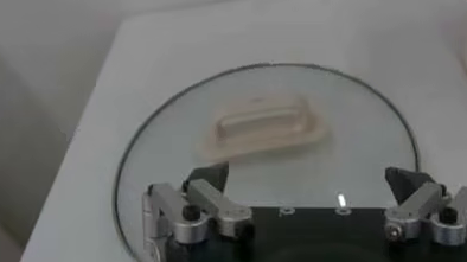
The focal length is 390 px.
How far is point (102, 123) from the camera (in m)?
0.43
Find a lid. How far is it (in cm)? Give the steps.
Pixel: (321, 132)
Opposite edges: (115, 189), (399, 114)
Apparent span = sqrt((399 - 115)**2 + (189 - 114)**2) = 294 px
True span ~ 28.0 cm
Distance = focal length * true span / apparent span = 390 * 28.0 / 294 = 37.1 cm
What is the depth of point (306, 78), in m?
0.45
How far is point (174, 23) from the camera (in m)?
0.59
